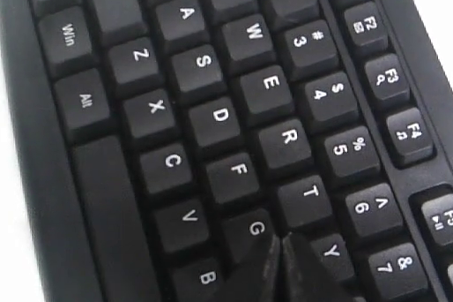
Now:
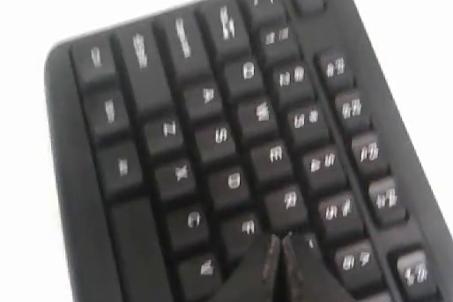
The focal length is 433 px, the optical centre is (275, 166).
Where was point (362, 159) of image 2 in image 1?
[378, 84]
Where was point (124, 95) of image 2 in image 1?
[85, 13]
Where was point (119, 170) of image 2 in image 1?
[81, 104]
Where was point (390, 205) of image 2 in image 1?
[414, 139]
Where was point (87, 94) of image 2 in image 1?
[42, 15]
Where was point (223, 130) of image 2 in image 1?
[206, 53]
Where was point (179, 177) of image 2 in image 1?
[154, 112]
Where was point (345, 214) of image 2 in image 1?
[357, 153]
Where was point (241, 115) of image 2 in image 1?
[227, 36]
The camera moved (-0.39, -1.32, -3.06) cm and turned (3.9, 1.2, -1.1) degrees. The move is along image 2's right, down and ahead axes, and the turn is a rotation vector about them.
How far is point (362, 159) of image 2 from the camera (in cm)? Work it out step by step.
Match in image 1: (378, 84)
Lens distortion: small
Without the rotation = (378, 84) rotated by (-3.9, -1.2, 1.1) degrees = (369, 116)
Shift in y = 116 - 159 = -43 px
Pixels from centre = 116 - 166 = -50 px
Depth = (focal length * move down - pixels from centre * move ahead) / shift = (433 * (-1.32) - (-50) * (-3.06)) / (-43) = (-571.56 - 153) / (-43) = -724.56 / (-43) = 16.9 cm
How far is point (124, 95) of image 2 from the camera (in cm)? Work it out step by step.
Match in image 1: (85, 13)
Lens distortion: small
Without the rotation = (85, 13) rotated by (-3.9, -1.2, 1.1) degrees = (81, 41)
Shift in y = 41 - 95 = -54 px
Pixels from centre = 41 - 166 = -125 px
Depth = (focal length * move down - pixels from centre * move ahead) / shift = (433 * (-1.32) - (-125) * (-3.06)) / (-54) = (-571.56 - 382.5) / (-54) = -954.06 / (-54) = 17.7 cm
